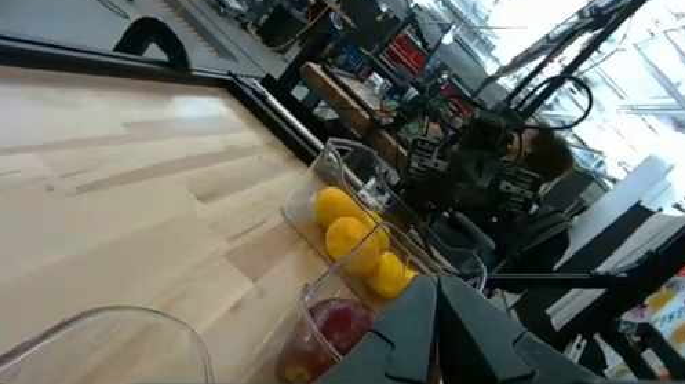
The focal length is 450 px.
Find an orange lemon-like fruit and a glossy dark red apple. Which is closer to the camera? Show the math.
Orange lemon-like fruit: pixel (348, 230), depth ≈ 53.7 cm
Glossy dark red apple: pixel (342, 317), depth ≈ 33.2 cm
Compare the depths: 33.2 < 53.7
Closer to the camera: glossy dark red apple
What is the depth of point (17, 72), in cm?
37.2
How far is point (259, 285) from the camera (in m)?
0.403
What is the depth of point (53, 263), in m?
0.266
